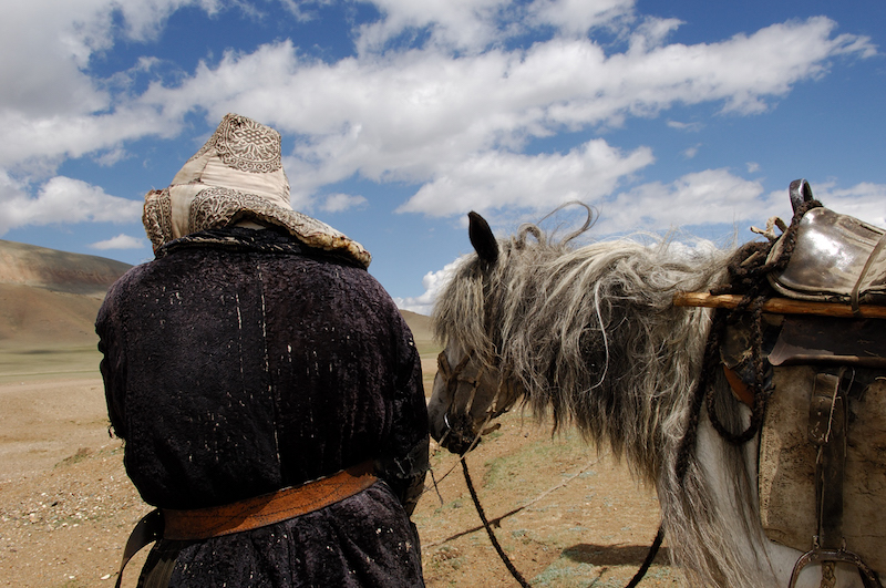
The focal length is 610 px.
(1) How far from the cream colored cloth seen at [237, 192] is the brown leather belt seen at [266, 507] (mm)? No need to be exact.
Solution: Straight line: 488 millimeters.
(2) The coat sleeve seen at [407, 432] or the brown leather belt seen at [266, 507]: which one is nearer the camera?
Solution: The brown leather belt, it seems.
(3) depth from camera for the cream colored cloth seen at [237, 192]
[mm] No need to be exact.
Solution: 978 millimeters from the camera.
